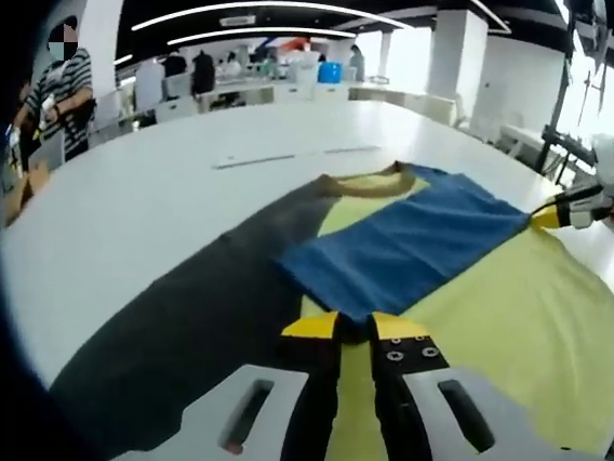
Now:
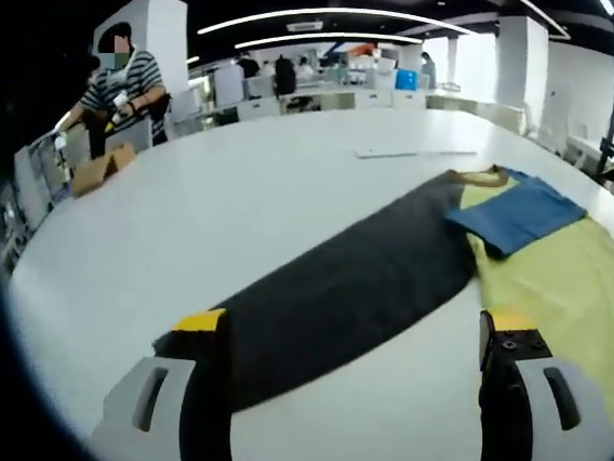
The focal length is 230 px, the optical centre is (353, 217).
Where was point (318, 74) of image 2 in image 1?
[246, 70]
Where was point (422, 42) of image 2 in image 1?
[355, 36]
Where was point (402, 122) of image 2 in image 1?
[298, 116]
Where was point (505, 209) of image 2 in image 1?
[394, 235]
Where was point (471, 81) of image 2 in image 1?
[402, 74]
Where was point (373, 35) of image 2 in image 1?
[307, 29]
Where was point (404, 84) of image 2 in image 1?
[327, 78]
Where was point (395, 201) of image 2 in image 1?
[222, 235]
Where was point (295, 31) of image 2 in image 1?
[228, 26]
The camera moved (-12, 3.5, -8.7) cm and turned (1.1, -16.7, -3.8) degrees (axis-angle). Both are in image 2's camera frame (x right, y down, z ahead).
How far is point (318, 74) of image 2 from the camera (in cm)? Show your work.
Same point in image 1: (246, 70)
Lens distortion: too large to triangulate
Depth ≈ 504.9 cm
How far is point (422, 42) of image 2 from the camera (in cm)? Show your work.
Same point in image 1: (355, 36)
Lens distortion: too large to triangulate
Depth ≈ 495.4 cm
